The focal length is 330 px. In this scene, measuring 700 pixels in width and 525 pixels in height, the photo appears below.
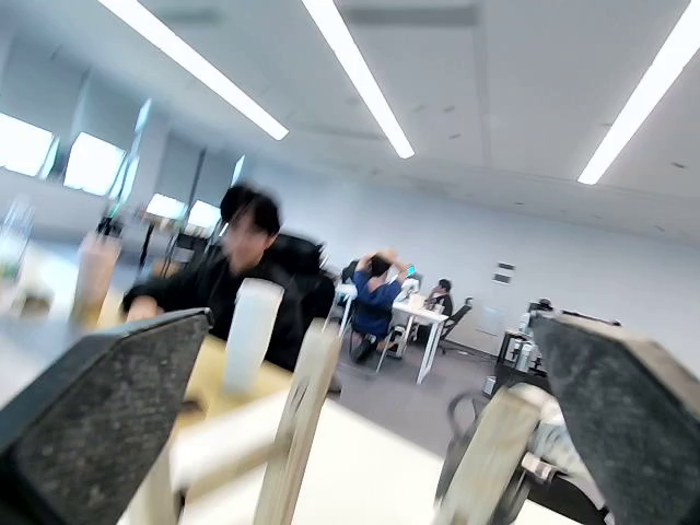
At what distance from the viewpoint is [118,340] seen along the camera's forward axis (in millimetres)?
61

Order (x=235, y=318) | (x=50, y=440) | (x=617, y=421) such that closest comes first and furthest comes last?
(x=50, y=440), (x=617, y=421), (x=235, y=318)

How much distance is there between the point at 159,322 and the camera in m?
0.072

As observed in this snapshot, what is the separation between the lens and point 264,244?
1000mm

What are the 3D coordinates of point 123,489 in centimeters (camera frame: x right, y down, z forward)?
(-4.3, 3.7, 6.0)

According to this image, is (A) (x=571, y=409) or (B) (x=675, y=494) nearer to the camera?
(B) (x=675, y=494)

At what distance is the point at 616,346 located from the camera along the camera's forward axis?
0.224 feet

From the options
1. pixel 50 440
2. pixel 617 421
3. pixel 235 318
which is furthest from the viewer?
pixel 235 318

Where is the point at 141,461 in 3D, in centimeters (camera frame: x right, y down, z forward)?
(-4.2, 3.4, 6.4)

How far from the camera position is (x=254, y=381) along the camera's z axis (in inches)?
27.07

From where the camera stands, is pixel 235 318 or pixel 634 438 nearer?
pixel 634 438

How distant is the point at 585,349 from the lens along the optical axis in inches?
2.87

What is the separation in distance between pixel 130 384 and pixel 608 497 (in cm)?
10.0

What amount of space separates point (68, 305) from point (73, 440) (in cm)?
102.2

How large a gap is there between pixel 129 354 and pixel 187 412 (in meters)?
0.585

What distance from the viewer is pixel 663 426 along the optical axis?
59mm

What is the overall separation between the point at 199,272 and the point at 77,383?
1.092 meters

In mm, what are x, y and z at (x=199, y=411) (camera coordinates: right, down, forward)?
(-275, 212, 569)

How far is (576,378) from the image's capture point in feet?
0.248

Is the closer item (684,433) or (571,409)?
(684,433)

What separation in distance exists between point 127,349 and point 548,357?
0.093m

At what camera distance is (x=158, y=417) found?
0.069 metres
